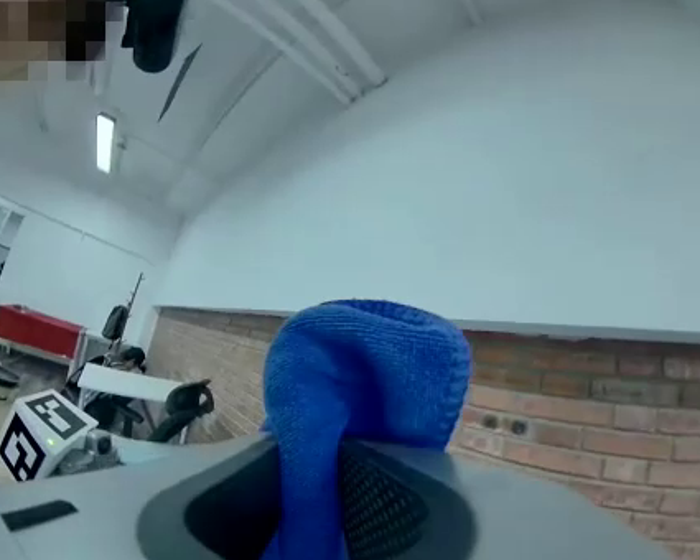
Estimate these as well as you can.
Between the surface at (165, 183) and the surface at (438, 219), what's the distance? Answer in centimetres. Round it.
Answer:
That's roughly 387 centimetres.
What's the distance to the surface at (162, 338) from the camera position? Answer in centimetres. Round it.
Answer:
Approximately 269 centimetres.
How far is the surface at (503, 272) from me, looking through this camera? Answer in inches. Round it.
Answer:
Close to 23 inches.
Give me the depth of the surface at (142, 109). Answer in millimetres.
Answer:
Maybe 1503 millimetres.
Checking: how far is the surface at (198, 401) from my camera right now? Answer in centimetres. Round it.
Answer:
That's 95 centimetres.
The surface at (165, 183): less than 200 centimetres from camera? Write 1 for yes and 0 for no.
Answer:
0
